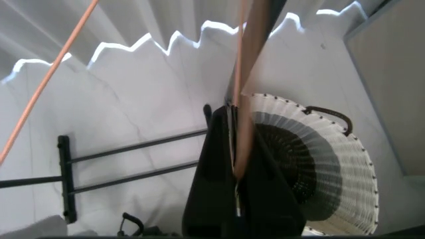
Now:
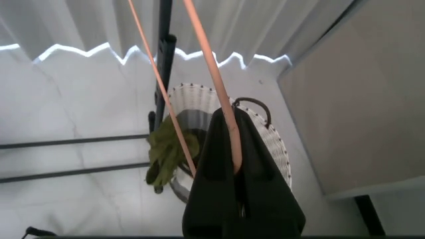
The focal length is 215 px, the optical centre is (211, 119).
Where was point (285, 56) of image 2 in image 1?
[355, 3]
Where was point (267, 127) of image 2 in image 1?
[346, 134]
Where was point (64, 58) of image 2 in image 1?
[112, 57]
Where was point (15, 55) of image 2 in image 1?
[70, 65]
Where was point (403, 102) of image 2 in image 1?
out of view
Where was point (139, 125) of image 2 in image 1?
[197, 121]
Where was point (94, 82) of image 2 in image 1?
[145, 81]
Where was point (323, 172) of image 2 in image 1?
[404, 150]
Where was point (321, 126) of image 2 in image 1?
[406, 99]
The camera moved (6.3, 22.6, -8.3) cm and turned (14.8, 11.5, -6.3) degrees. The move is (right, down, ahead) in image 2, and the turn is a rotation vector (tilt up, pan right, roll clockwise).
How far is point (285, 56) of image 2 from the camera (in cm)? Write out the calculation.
Match in image 1: (355, 3)
Lens distortion: small
With the camera's turn undone = (355, 3) rotated by (-14.8, -11.5, 6.3) degrees = (297, 86)
Shift in y = 86 - 56 = 30 px
Pixels from centre = 86 - 119 = -33 px
Depth = (focal length × move down - pixels from centre × move ahead) / shift = (215 × 22.6 - (-33) × (-8.3)) / 30 = (4859 - 273.9) / 30 = 4585.1 / 30 = 152.8 cm
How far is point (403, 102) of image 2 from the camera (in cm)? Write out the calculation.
Match in image 1: out of view, so can't triangulate
Depth by eye ≈ 85.2 cm
